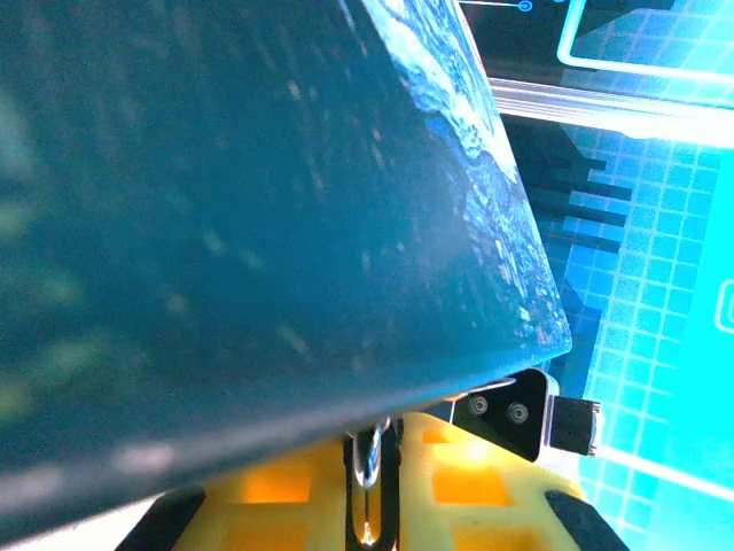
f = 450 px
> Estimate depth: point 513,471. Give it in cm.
Roughly 6.6 centimetres.
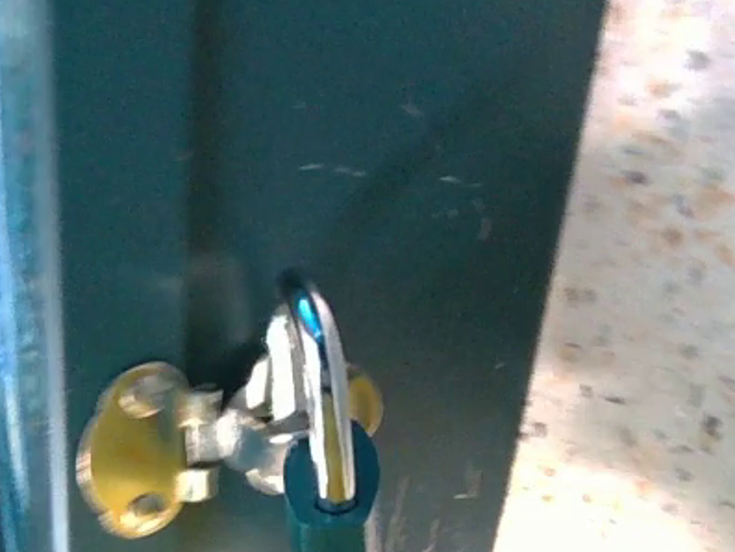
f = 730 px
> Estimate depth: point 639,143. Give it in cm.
Roughly 10.1 centimetres.
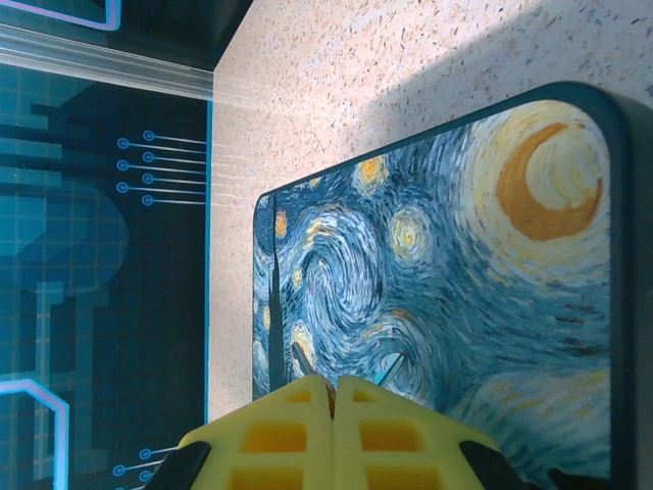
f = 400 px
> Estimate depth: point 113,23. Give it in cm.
Roughly 55.6 centimetres.
